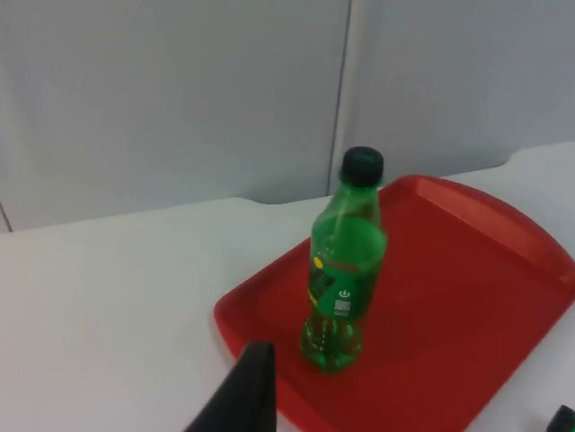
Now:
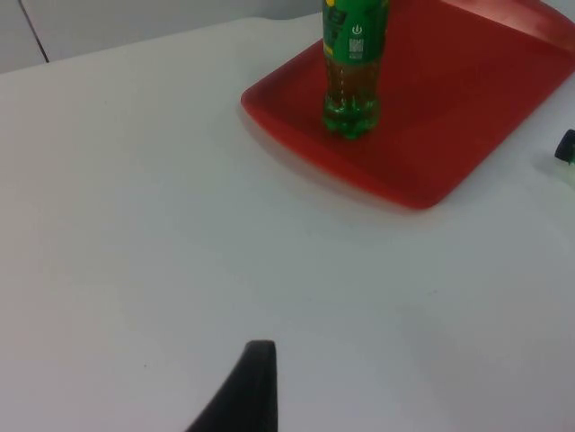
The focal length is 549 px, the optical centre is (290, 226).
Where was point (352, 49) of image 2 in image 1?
[338, 307]
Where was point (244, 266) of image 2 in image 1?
out of view
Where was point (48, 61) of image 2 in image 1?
[10, 230]
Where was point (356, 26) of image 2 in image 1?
[343, 291]
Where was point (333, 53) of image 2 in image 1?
[317, 304]
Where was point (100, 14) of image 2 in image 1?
[76, 190]
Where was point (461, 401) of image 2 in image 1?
out of view
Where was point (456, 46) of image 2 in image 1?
[447, 261]
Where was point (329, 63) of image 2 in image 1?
[312, 307]
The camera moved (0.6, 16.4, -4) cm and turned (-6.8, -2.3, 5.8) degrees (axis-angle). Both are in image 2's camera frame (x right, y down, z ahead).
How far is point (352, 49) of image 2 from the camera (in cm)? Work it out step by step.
In image 1: (338, 307)
Lens distortion: small
With the camera's turn undone = (338, 307) rotated by (6.8, 2.3, -5.8) degrees = (364, 235)
Shift in y = 235 - 49 = 186 px
Pixels from centre = 235 - 226 = 9 px
Depth = (focal length × move down - pixels from centre × move ahead) / shift = (549 × 16.4 - 9 × (-4)) / 186 = (9003.6 - (-36)) / 186 = 9039.6 / 186 = 48.6 cm
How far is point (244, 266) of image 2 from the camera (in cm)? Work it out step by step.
In image 1: out of view, so can't triangulate
Estimated depth ≈ 48.6 cm
